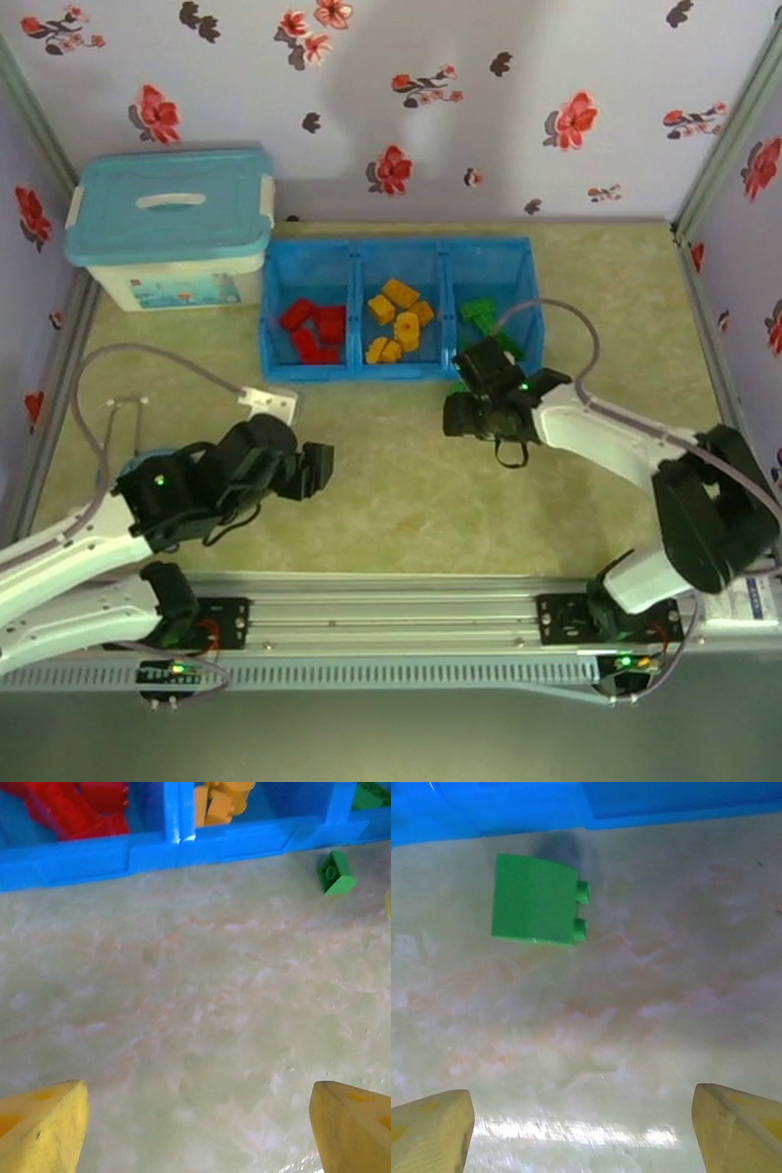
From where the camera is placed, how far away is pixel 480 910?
0.151 metres

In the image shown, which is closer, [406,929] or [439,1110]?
[439,1110]

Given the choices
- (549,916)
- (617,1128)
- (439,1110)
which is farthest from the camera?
(617,1128)

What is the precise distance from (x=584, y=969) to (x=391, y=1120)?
0.095 m

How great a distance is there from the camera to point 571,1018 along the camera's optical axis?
148 millimetres

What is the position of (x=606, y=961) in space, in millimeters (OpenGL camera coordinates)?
(9, 7, -145)

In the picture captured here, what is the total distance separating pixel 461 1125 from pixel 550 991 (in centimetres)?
7.4

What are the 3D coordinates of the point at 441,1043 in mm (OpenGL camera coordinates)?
(-72, -33, -155)

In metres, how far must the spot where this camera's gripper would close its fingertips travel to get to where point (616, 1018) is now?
0.058

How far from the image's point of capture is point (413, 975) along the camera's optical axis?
15.5 centimetres

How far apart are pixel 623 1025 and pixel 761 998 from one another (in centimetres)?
6.1

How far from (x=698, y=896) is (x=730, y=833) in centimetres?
3.0

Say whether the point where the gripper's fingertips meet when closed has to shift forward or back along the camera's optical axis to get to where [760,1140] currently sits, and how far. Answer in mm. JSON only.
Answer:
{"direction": "back", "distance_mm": 31}

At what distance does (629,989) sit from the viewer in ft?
0.475

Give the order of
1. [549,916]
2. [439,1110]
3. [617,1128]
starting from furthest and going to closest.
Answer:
[617,1128], [549,916], [439,1110]

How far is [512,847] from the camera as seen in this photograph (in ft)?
0.487

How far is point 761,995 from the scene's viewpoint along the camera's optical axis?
0.139m

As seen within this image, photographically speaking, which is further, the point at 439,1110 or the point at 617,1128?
the point at 617,1128

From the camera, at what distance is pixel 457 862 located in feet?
0.497

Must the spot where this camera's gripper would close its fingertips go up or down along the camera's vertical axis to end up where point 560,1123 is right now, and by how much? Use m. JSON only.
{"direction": "down", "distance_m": 0.033}

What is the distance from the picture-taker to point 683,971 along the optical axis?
0.466ft

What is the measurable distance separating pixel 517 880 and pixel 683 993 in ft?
0.280

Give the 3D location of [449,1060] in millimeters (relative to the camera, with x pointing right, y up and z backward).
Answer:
(-68, -41, -154)

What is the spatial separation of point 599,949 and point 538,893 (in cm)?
3.9

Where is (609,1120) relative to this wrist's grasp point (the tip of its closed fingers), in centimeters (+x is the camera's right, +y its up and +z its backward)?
(1.2, -3.0, -5.4)

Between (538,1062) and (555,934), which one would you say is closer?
(555,934)

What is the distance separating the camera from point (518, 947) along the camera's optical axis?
0.490 ft
